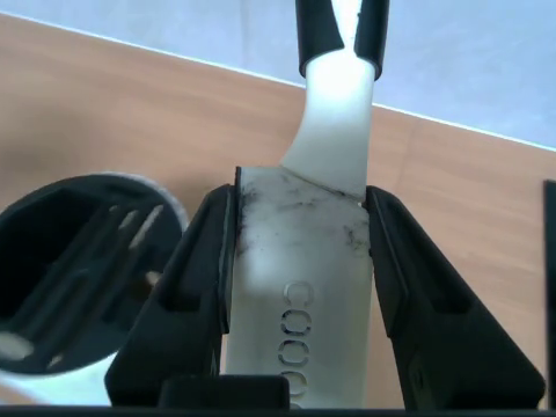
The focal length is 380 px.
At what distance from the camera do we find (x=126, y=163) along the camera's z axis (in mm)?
586

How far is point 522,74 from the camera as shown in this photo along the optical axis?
0.560 metres

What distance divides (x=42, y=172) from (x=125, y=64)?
31.0 centimetres

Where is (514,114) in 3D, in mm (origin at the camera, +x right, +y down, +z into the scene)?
(383, -153, 611)

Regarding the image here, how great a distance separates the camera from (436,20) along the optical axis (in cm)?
54.5

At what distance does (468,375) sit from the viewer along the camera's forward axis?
6.5cm

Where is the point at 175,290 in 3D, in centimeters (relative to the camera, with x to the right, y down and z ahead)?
(-2.3, 1.8, 8.5)

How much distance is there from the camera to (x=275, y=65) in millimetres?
714

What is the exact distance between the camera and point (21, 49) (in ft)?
2.605

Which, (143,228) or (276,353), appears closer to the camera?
(276,353)

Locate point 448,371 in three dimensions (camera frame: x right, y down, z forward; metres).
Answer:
(0.030, 0.029, 0.067)

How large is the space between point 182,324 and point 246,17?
68.7cm

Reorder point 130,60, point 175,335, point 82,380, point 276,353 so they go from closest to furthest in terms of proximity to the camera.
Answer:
1. point 175,335
2. point 276,353
3. point 82,380
4. point 130,60

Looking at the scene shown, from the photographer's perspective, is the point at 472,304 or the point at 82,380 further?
the point at 82,380

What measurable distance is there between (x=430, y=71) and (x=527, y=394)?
0.632m

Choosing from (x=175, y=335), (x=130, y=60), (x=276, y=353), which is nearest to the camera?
(x=175, y=335)

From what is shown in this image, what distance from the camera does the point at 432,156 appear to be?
59.0 centimetres

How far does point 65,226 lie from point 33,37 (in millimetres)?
783

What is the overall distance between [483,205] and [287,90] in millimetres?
394

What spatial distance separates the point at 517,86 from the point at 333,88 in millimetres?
583

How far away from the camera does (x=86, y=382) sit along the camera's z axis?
223 mm

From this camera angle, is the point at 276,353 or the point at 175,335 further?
the point at 276,353

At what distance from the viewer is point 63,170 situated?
57.1cm
